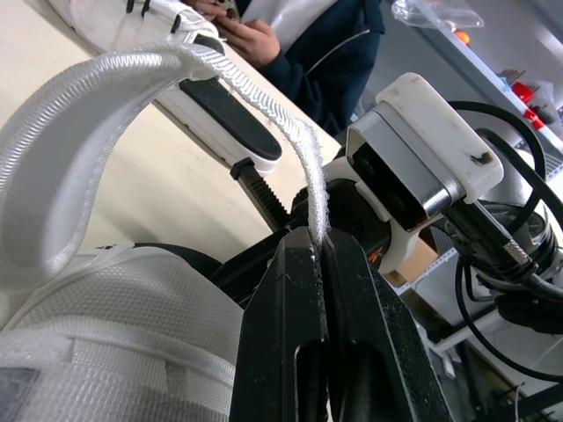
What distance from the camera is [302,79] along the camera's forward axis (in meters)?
0.824

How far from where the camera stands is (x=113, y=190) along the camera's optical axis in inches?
8.32

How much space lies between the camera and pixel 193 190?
266 millimetres

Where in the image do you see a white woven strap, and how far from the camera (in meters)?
(106,105), 0.075 meters

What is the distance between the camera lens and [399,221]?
139 millimetres

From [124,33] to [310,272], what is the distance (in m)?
0.316

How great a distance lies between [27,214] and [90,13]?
29.3 cm

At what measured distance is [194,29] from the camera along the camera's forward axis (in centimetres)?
30.4

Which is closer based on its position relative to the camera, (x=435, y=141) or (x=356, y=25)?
(x=435, y=141)

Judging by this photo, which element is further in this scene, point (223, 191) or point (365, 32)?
point (365, 32)

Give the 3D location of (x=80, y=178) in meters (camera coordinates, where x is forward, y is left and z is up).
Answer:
(0.086, 0.051, 0.008)

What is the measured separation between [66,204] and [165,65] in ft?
0.147

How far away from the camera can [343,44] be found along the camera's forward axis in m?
0.831

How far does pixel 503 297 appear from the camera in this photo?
29.2 cm

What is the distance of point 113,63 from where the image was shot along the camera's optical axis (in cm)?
6.8

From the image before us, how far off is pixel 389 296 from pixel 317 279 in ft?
0.048

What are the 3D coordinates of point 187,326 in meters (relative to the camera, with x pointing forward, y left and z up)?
(0.101, 0.028, -0.034)

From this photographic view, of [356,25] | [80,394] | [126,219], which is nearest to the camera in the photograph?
[80,394]
